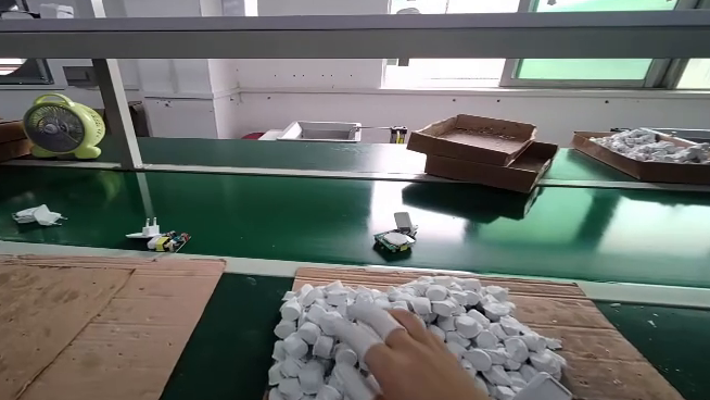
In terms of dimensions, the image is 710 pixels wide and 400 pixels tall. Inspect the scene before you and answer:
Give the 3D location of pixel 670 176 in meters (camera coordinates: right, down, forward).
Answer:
(0.793, -0.091, 0.973)

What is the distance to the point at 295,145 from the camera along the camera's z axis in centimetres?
123.7

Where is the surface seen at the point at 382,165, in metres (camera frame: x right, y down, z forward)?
(0.089, -0.160, 1.168)

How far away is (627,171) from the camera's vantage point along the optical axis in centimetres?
100.6

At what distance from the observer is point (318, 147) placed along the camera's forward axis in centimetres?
118.4

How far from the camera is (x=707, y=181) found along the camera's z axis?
3.218 feet

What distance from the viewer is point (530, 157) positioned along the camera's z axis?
4.314 feet

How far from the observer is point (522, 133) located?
1.11 metres

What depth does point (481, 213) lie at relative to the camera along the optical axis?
96.0 cm

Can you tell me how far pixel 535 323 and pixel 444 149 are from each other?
1.790 ft

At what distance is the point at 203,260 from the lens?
0.53 m

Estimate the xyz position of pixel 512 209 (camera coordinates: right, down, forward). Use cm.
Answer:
(37.6, 2.0, 90.1)

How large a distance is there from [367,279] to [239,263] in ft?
0.64

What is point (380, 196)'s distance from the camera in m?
2.83
